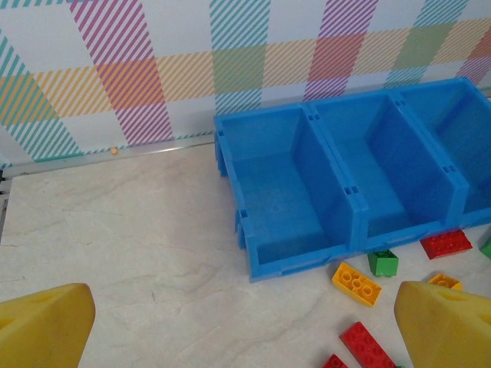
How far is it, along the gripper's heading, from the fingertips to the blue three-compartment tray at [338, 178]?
30.2 cm
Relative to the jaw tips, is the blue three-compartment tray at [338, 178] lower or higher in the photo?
Higher
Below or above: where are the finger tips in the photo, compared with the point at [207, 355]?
Above
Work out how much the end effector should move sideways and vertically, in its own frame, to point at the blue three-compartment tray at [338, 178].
Right by 13.2 cm, then down by 9.8 cm
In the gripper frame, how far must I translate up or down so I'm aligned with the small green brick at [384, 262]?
Down by 22.0 cm
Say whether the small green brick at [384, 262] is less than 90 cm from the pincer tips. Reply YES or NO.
YES
